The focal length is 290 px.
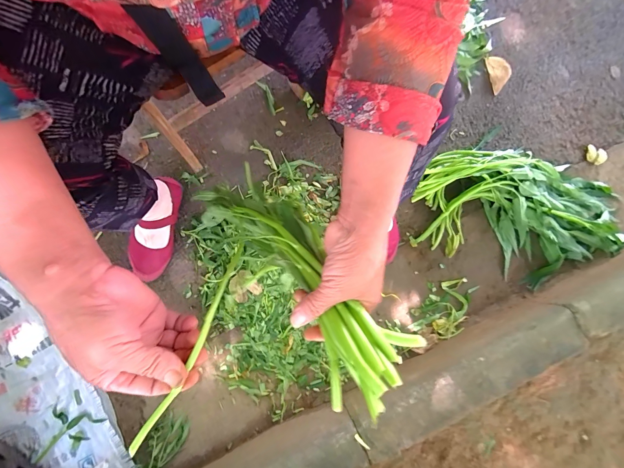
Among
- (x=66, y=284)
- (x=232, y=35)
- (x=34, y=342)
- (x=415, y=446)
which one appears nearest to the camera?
(x=66, y=284)

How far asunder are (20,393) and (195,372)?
2.207 feet

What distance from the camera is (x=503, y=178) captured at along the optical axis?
71.1 centimetres

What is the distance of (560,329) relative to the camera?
583 millimetres

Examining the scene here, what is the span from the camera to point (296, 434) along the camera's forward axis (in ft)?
1.92

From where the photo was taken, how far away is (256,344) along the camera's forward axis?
25.86 inches

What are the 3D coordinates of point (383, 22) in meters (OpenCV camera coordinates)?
(0.055, -0.164, 0.225)

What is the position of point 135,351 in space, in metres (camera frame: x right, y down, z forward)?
(-0.133, 0.088, 0.219)

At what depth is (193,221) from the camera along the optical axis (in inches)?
27.04

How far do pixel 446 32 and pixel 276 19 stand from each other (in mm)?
208

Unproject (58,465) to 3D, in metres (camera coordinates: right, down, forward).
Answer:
(-0.526, 0.481, 0.605)

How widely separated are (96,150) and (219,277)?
1.316 feet

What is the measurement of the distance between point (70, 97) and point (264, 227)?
23.6 cm

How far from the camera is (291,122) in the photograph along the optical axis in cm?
73.9

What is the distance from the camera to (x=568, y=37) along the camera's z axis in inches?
32.48

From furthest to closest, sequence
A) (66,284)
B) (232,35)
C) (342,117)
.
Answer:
1. (232,35)
2. (342,117)
3. (66,284)

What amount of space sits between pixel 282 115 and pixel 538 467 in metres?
0.93

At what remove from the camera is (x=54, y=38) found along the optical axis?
27.7cm

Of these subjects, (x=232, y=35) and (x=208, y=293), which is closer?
(x=232, y=35)

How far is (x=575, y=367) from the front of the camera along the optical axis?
1.955 ft

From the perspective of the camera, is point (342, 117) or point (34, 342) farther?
point (34, 342)

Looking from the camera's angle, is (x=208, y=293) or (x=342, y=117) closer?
(x=342, y=117)

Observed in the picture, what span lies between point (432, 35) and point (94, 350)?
0.34 m
